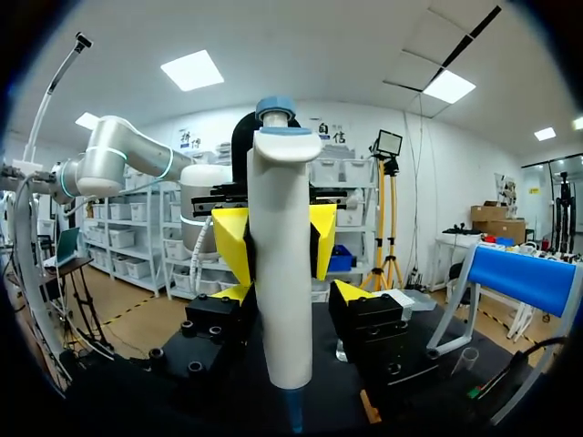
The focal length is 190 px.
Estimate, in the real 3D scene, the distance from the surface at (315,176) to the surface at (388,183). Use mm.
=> Just about 1094 mm.
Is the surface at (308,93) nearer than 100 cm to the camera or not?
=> No.
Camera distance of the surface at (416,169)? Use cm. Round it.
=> Estimated at 230 cm.
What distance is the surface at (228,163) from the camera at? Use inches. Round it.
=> Approximately 72 in.
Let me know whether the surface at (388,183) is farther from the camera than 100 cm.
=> Yes.
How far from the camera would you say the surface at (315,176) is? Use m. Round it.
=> Around 1.83 m.
